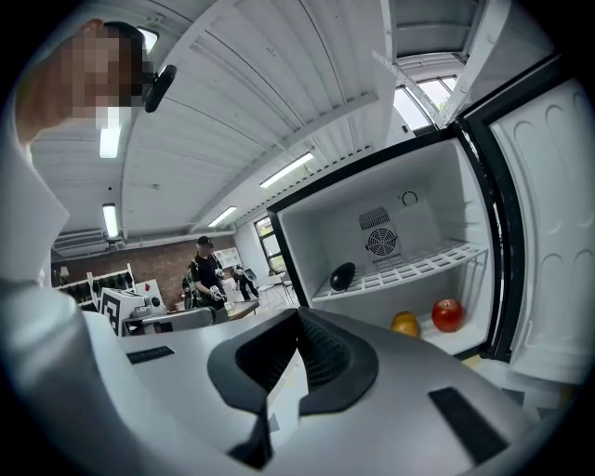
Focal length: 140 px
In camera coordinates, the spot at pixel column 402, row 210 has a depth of 14 inches.
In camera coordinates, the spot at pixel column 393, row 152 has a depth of 7 inches.
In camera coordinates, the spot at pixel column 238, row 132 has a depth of 64 inches.
